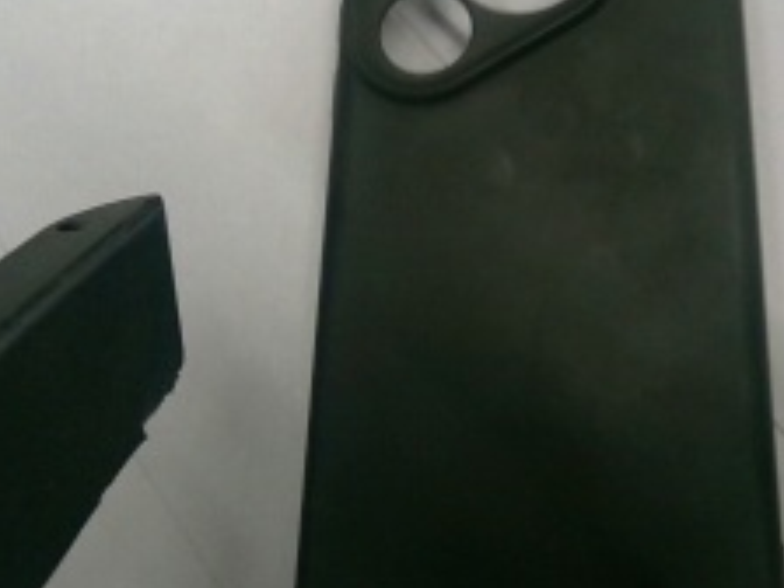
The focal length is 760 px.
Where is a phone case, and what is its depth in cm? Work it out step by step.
Position in the image: (547, 239)
Endpoints: (327, 208), (754, 208)
Apparent span = 754 - 327 = 427 px
True span ≈ 7.6 cm
Depth = focal length · true span / apparent span = 760 · 7.6 / 427 = 13.5 cm
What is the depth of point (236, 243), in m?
0.15
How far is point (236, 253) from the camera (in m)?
0.15
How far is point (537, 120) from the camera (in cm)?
13.8
